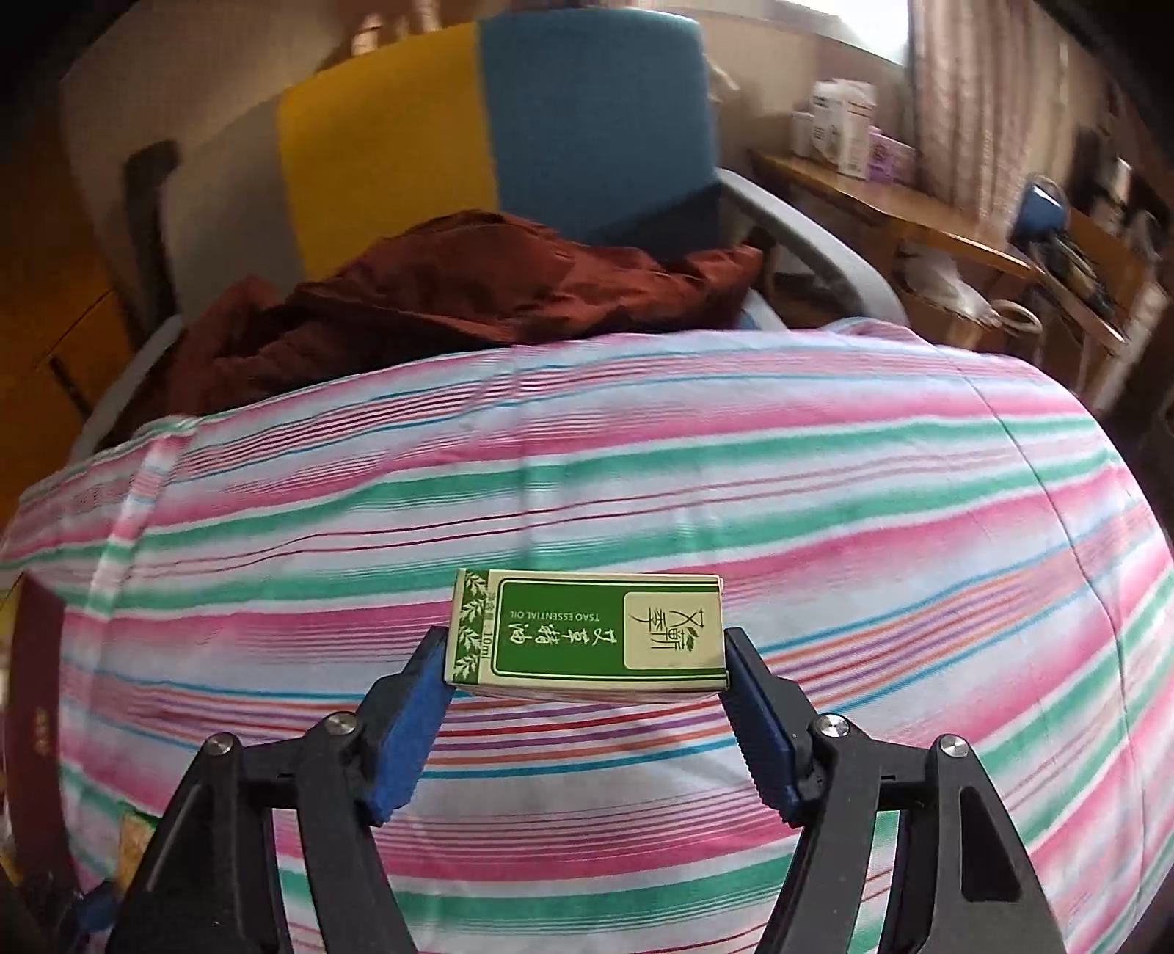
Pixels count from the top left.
Pushing the striped cloth located at [931, 541] to the yellow-green packet located at [540, 634] moves it, in depth from the camera, closer
For the striped cloth located at [931, 541] to get to the yellow-green packet located at [540, 634], it must be dragged across the image to the left.
